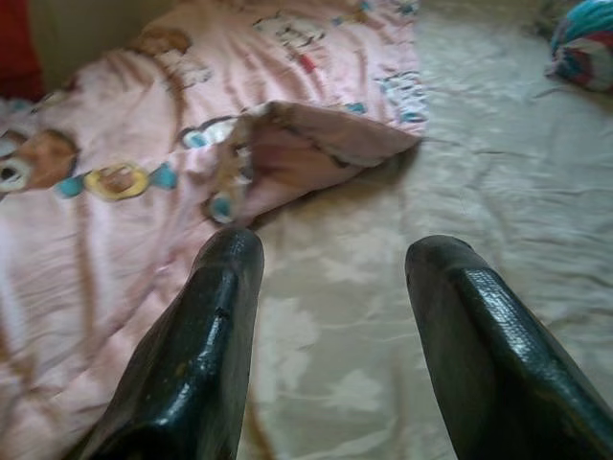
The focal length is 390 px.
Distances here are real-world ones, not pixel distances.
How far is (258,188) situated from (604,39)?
80.6 centimetres

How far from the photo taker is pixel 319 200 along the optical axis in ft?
1.842

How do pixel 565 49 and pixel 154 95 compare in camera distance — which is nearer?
pixel 154 95

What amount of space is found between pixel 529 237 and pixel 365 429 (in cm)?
36.7

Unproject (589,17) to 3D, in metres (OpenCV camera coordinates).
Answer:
(0.604, -0.448, 0.803)

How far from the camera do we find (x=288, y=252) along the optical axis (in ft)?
1.604

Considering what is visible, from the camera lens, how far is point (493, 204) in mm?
583

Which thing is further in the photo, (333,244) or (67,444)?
(333,244)

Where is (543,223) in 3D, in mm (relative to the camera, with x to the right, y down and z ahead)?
(351, -8, 558)

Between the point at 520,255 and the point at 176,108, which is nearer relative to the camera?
the point at 520,255

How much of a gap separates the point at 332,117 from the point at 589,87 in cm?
69.7

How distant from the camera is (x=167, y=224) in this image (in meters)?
0.463

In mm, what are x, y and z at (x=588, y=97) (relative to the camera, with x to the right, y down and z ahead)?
(627, -291, 834)

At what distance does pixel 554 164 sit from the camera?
0.664 metres

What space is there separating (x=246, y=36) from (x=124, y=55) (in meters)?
0.284

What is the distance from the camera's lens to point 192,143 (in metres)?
0.600

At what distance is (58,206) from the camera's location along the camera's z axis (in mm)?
461

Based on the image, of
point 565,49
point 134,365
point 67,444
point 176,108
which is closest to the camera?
point 134,365

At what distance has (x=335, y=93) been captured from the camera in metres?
0.757

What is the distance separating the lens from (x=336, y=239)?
0.512 meters

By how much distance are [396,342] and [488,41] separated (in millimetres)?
976

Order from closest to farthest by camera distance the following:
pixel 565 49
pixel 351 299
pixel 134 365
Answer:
pixel 134 365 < pixel 351 299 < pixel 565 49

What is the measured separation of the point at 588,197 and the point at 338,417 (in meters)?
0.539
